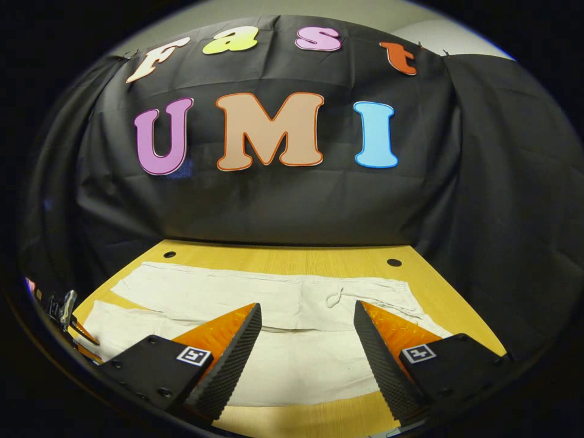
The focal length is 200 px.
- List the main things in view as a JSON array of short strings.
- ["gripper fingers", "pale cloth", "wooden table", "black curtain", "colourful letters"]
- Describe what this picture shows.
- A two-fingered gripper with black and orange jaws is held over pale cloth on a light wooden table, in front of a black curtain decorated with colourful letters.
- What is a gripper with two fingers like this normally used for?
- It is normally used for grasping and holding objects so they can be picked up or moved.
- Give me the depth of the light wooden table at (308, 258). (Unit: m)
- 0.690 m
